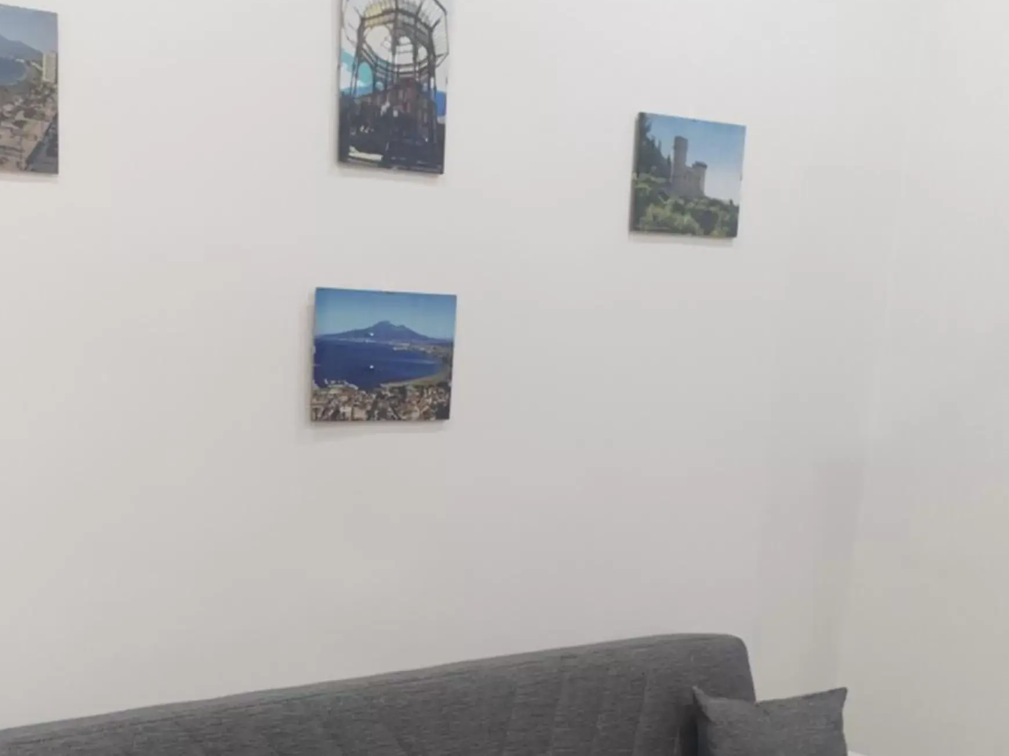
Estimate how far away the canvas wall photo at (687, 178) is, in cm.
304.5
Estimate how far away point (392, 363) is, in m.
2.641
